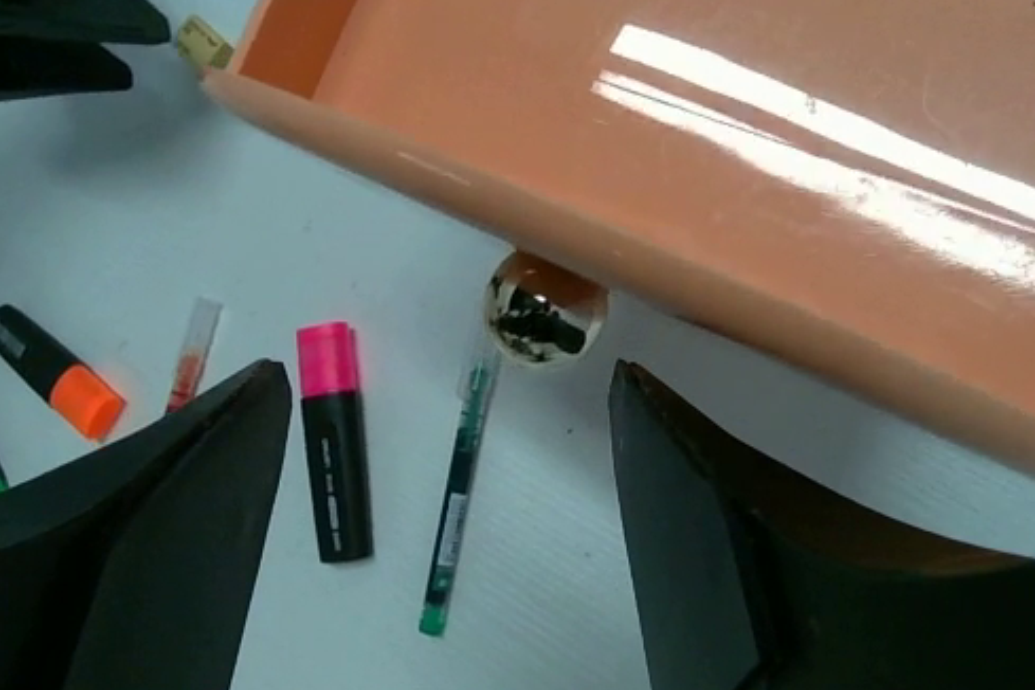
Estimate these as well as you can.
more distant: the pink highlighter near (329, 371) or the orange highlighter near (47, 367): the orange highlighter
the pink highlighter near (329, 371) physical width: 2.7 centimeters
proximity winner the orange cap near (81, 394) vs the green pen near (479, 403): the green pen
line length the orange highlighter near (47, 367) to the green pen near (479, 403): 24.1 centimeters
